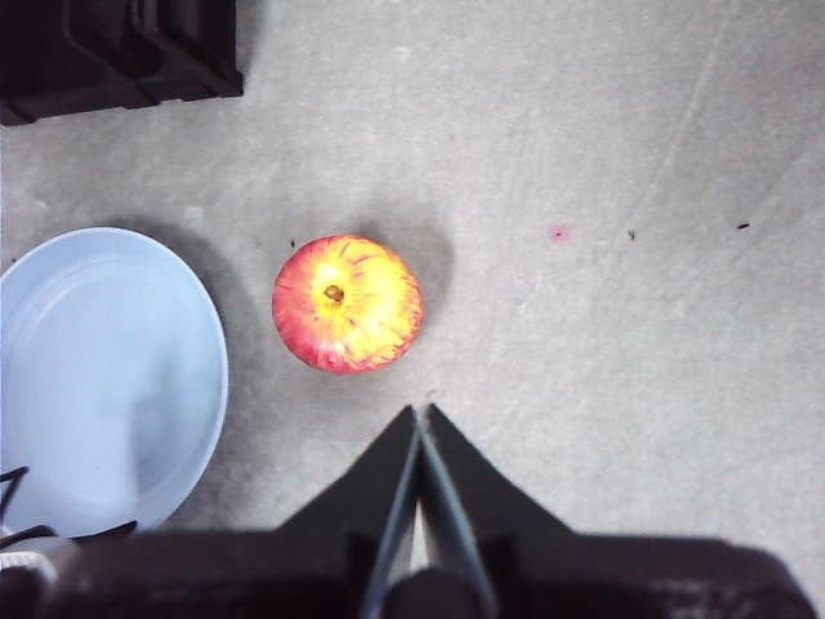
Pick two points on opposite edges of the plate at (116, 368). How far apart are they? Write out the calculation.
Physical span ≈ 19.1 cm
Edges: (114, 228), (114, 525)
Span in the image = 525 − 228 = 297 px
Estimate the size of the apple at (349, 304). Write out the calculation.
Physical span ≈ 7.5 cm
Edges: (272, 304), (422, 304)
Span in the image = 422 − 272 = 150 px
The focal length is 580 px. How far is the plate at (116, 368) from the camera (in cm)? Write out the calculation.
Distance = focal length × physical span ÷ span in the image = 580 × 19.1 ÷ 297 = 37.3 cm
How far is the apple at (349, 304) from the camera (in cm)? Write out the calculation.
Distance = focal length × physical span ÷ span in the image = 580 × 7.5 ÷ 150 = 29.0 cm
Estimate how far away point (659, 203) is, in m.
0.31
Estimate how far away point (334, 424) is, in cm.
35.0
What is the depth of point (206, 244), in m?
0.38
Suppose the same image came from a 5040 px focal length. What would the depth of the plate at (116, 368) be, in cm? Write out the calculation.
Distance = focal length × physical span ÷ span in the image = 5040 × 19.1 ÷ 297 = 324.1 cm
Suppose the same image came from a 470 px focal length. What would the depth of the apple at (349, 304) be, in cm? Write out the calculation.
Distance = focal length × physical span ÷ span in the image = 470 × 7.5 ÷ 150 = 23.5 cm
